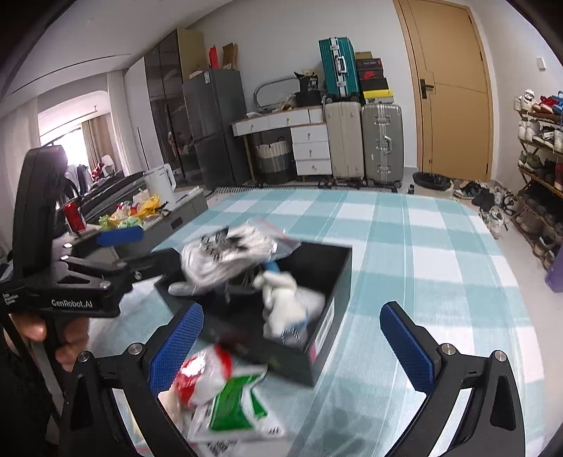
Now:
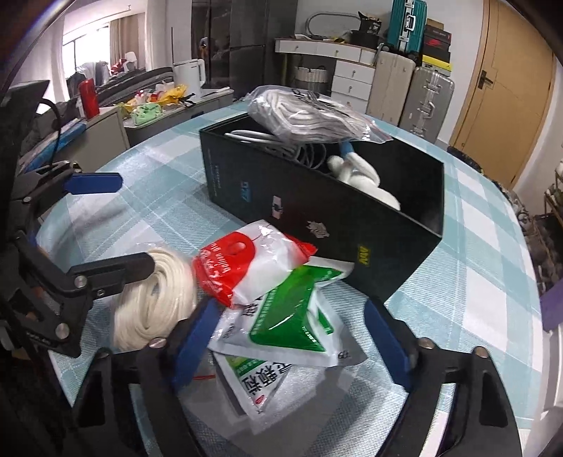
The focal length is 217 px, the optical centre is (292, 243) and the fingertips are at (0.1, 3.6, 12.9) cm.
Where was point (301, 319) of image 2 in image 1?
[237, 412]
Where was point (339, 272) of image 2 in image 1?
[257, 376]
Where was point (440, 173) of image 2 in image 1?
[346, 256]
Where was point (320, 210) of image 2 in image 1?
[239, 337]
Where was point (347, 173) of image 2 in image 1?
[268, 289]
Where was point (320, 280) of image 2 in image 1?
[246, 384]
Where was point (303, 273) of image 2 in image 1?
[234, 382]
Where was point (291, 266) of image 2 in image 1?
[224, 379]
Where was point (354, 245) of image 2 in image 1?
[266, 355]
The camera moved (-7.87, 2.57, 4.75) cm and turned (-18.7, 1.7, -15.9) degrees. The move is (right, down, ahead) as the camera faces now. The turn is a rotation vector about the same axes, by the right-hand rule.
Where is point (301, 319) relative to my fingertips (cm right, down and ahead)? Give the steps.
Same point in image 1: (237, 412)
Lens distortion: too large to triangulate
Estimated depth: about 9.9 cm
Right of the camera = (x - centre x) * depth / focal length = (301 - 292) * 9.9 / 217 = 0.4 cm
Down from the camera = (y - centre y) * depth / focal length = (319 - 243) * 9.9 / 217 = 3.5 cm
Offset = (right, down, depth) - fingertips = (0.4, 3.5, 9.9) - (0.1, 3.6, 12.9) = (0.3, -0.1, -3.0) cm
Would closing now pinch that exact spot? maybe
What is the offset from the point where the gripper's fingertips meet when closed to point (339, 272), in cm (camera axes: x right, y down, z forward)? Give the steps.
Same point in image 1: (257, 376)
Lens distortion: too large to triangulate
Estimated depth: about 12.5 cm
Right of the camera = (x - centre x) * depth / focal length = (339 - 292) * 12.5 / 217 = 2.7 cm
Down from the camera = (y - centre y) * depth / focal length = (272 - 243) * 12.5 / 217 = 1.7 cm
Offset = (right, down, depth) - fingertips = (2.7, 1.7, 12.5) - (0.1, 3.6, 12.9) = (2.6, -1.9, -0.4) cm
Would closing now pinch that exact spot? no
